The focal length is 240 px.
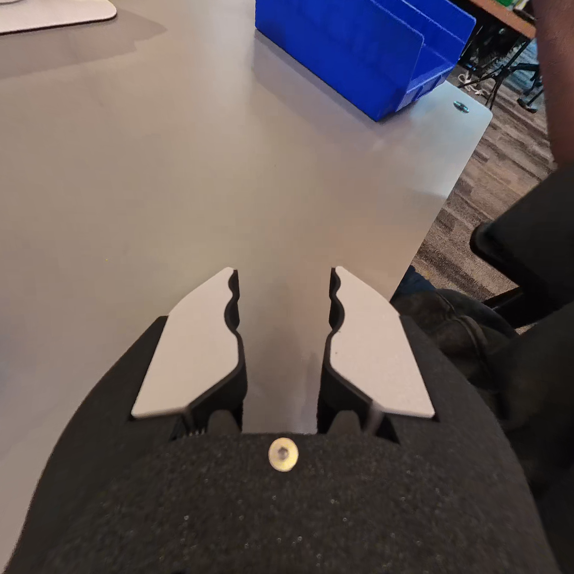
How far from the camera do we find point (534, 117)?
2642 millimetres

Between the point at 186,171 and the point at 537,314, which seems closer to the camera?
the point at 186,171

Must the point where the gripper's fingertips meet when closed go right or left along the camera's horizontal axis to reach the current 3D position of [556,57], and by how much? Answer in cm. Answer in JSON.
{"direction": "right", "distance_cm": 28.6}

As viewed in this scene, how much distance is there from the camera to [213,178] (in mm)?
244

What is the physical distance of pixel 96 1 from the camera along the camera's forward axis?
0.314 meters

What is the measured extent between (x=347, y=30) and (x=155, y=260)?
38.8cm

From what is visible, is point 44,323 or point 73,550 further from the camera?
point 44,323

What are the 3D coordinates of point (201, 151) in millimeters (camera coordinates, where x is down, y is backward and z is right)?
(-144, -256, -90)

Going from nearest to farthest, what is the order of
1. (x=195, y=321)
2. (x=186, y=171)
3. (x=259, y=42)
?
(x=195, y=321)
(x=186, y=171)
(x=259, y=42)

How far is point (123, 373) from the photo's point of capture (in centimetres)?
7.0

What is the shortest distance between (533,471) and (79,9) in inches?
26.88

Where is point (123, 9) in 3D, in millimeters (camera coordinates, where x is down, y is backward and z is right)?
(-381, -330, -224)

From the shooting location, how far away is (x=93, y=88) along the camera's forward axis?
255 millimetres

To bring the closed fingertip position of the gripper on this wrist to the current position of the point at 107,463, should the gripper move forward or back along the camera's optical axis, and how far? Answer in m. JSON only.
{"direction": "back", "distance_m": 0.092}

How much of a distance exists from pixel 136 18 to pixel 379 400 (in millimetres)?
526

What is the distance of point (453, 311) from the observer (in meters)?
0.371

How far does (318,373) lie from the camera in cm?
18.8

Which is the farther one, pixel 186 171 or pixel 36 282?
pixel 186 171

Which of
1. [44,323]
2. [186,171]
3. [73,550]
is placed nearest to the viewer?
[73,550]

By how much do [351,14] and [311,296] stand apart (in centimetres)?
36.8

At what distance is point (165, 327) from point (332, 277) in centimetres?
7.6

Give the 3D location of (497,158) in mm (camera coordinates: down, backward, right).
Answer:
(-1079, -2019, 1760)

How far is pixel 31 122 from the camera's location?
0.716ft

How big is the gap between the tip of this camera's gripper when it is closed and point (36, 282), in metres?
0.173

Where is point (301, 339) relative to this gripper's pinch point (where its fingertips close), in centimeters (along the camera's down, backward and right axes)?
(5.2, -5.3, 1.3)

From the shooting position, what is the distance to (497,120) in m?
2.359

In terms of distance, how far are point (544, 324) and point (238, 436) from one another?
0.332m
